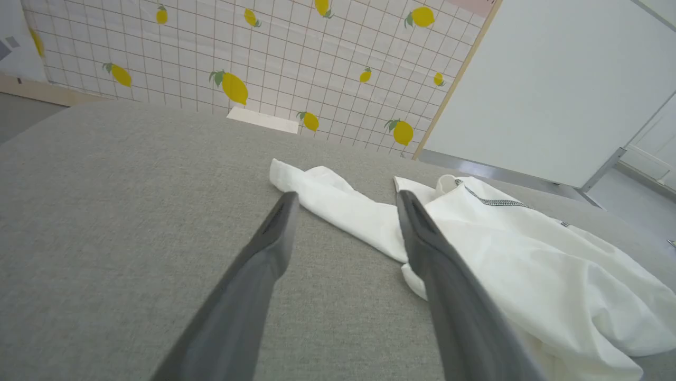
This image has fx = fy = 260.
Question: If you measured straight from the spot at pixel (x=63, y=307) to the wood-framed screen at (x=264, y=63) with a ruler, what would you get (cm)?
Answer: 77.0 centimetres

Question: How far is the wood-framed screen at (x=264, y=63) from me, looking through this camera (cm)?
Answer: 78.4 centimetres

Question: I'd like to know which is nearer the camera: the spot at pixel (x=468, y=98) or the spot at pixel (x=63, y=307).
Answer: the spot at pixel (x=63, y=307)

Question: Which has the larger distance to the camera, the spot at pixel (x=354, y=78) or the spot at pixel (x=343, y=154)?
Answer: the spot at pixel (x=354, y=78)

